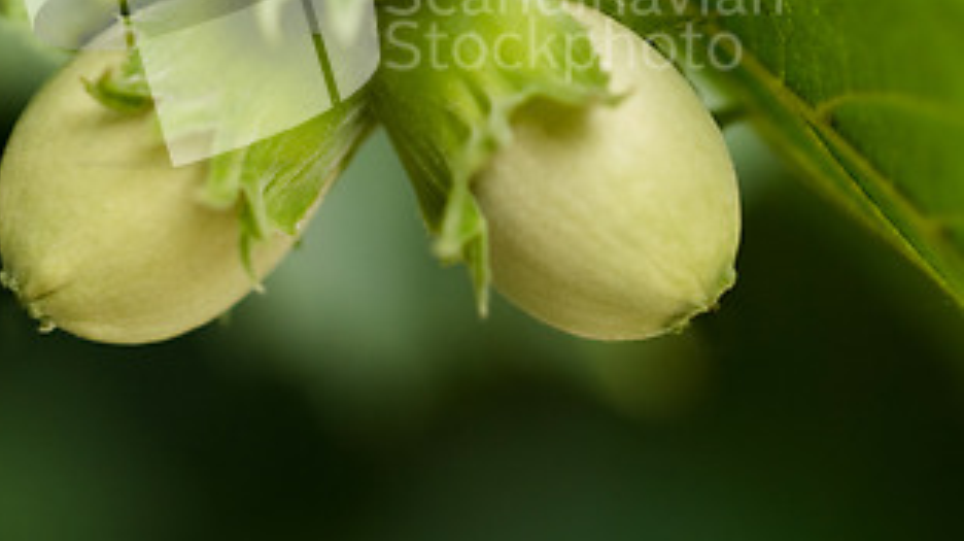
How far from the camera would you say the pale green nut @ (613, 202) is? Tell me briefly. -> Somewhere near 13.9 cm.
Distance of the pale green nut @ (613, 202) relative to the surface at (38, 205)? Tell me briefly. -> Around 3.1 cm.
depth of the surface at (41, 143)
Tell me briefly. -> Somewhere near 14.3 cm.
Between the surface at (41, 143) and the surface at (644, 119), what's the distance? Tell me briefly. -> They're about 3.3 cm apart.
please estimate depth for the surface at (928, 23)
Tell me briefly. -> Maybe 12.8 cm.
